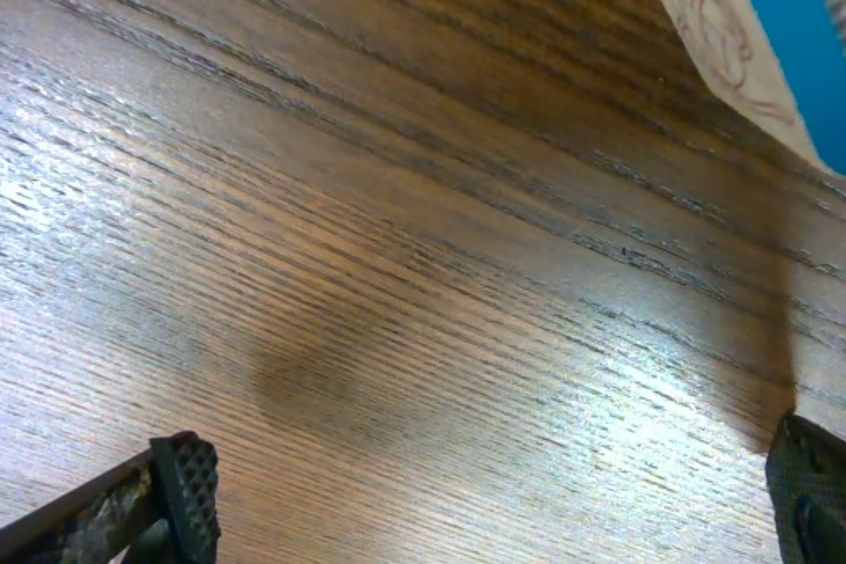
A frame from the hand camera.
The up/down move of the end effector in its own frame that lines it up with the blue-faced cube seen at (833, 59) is 3 inches up.
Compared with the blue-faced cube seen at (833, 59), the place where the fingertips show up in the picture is lower.
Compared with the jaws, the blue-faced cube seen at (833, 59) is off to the right.
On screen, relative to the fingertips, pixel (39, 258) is higher.
